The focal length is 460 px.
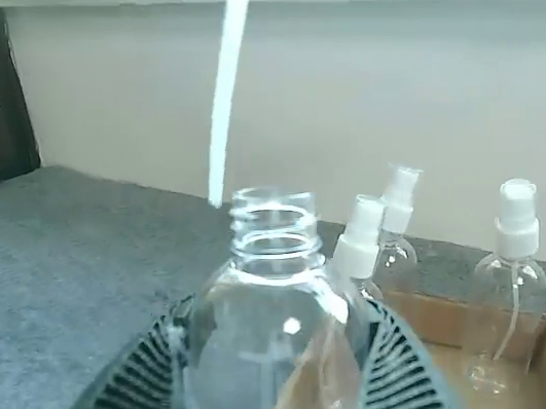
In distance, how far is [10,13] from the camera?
66.1cm

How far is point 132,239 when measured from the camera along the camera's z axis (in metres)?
0.52

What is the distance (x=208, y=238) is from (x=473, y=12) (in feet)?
1.10

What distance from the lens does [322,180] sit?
52.3 cm

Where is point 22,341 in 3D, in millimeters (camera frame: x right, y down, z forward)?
(-195, 107, 369)

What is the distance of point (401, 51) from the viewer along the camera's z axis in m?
0.43

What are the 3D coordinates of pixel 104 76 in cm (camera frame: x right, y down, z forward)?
(-21.9, -16.6, 62.2)

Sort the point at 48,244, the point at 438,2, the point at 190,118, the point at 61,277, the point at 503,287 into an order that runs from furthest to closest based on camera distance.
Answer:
the point at 190,118 > the point at 48,244 > the point at 61,277 > the point at 438,2 > the point at 503,287

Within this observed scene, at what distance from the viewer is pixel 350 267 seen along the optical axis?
24.2 centimetres

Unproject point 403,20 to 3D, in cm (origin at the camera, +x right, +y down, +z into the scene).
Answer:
(11.9, -16.8, 42.2)

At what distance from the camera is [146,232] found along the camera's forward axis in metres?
0.53

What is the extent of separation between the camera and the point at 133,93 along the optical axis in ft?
2.00

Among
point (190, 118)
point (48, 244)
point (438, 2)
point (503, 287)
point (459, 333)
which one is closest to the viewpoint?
point (503, 287)

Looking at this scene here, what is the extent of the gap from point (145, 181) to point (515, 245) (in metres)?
0.51

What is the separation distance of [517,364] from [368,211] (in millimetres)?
166

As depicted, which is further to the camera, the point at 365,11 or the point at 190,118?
the point at 190,118

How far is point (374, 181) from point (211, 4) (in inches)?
10.17

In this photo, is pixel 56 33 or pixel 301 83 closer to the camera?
pixel 301 83

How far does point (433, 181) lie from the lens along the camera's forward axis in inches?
18.22

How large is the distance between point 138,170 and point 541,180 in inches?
19.47

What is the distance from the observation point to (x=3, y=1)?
63.4 cm

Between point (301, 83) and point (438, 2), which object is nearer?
point (438, 2)

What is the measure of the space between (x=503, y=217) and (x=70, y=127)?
618 mm
